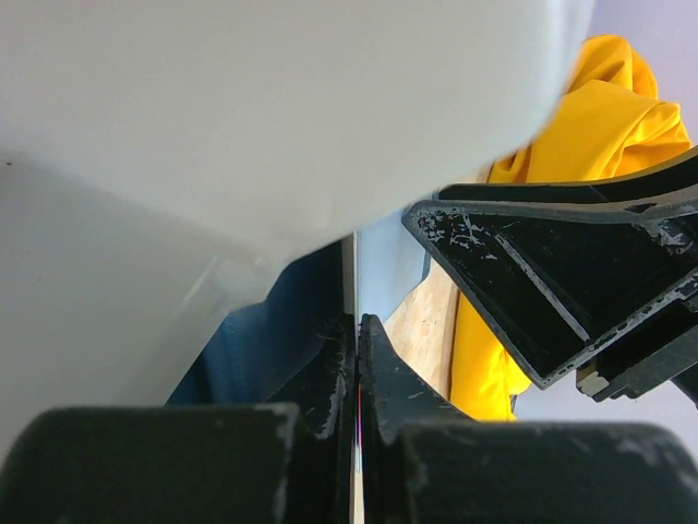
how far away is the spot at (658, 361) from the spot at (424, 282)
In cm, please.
I get 11.5 cm.
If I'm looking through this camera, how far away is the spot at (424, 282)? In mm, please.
Around 246 mm.
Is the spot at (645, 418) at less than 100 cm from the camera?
yep
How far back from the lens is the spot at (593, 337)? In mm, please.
I'd estimate 155 mm.
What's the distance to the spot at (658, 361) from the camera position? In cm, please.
Approximately 15.2 cm.
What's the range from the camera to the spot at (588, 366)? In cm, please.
It's about 16.7 cm away.
